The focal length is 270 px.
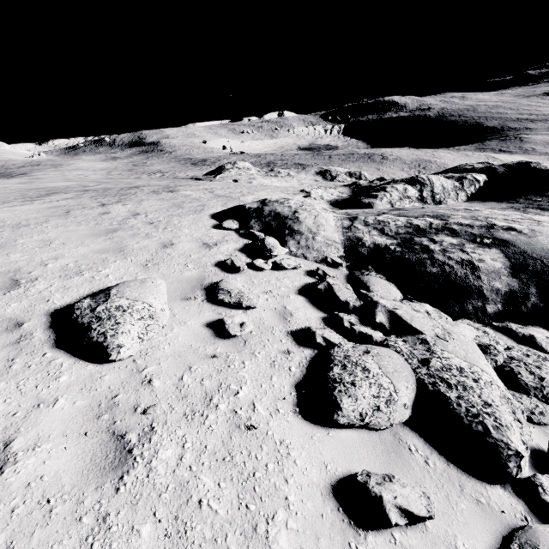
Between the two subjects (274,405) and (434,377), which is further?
(434,377)

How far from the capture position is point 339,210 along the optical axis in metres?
17.5

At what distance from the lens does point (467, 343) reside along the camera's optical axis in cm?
505

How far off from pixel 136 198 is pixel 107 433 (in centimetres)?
1254

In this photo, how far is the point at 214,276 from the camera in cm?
634

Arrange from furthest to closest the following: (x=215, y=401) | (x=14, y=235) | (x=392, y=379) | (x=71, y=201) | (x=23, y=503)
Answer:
(x=71, y=201), (x=14, y=235), (x=392, y=379), (x=215, y=401), (x=23, y=503)

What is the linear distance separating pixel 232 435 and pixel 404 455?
2.02 meters

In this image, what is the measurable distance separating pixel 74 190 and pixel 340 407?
18.7 metres

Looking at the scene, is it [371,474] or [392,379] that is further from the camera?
[392,379]

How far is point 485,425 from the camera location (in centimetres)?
342

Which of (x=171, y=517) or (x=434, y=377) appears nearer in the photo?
(x=171, y=517)

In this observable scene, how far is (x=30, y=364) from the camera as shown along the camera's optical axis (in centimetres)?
348

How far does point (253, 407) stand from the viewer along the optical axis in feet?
11.3

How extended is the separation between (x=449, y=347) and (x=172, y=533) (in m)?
4.68

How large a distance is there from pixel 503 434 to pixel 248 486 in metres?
3.10

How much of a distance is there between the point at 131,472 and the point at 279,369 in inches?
83.3

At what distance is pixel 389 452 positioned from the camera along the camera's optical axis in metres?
3.22

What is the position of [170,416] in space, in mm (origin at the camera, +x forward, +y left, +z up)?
(3141, 1192, -1624)

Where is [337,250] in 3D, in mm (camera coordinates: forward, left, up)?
(8844, -2031, 788)

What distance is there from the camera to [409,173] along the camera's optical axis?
3981 cm

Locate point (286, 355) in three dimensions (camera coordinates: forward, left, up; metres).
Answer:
(4.38, -0.18, -1.29)

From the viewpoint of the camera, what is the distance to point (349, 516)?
2578mm

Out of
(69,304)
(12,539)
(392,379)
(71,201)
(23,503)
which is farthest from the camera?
(71,201)
